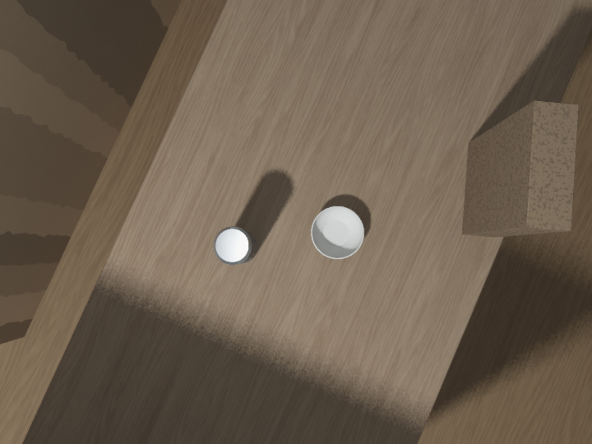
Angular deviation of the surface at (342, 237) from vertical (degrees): 90°
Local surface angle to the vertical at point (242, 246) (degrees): 90°
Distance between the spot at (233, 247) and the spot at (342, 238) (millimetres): 208 millimetres
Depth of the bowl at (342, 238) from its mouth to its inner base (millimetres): 28 millimetres
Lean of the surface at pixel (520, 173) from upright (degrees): 0°
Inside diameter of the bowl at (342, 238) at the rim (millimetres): 79 millimetres
